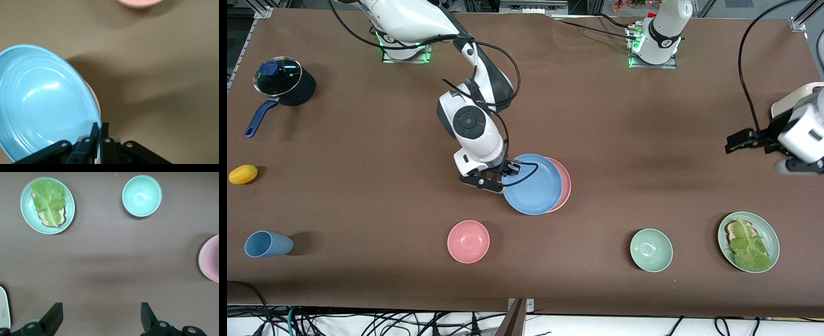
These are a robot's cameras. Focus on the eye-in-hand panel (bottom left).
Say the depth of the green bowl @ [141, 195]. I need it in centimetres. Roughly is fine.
49 centimetres
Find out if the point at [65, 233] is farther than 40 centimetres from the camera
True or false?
true
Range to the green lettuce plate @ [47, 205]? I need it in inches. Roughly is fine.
19 inches
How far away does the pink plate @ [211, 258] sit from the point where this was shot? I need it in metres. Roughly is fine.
0.53 metres
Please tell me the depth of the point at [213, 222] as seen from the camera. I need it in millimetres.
520 millimetres
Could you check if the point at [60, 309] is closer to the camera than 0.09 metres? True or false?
false
